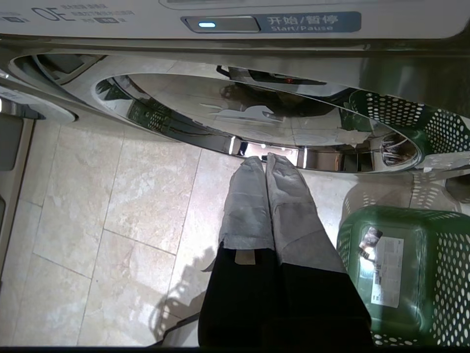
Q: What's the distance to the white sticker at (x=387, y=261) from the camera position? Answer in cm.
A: 89 centimeters
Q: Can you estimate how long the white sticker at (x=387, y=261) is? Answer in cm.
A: 19 centimeters
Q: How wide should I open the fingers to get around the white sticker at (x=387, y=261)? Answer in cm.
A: 7 centimeters
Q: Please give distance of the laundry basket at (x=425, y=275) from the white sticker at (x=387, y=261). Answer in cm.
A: 10 centimeters
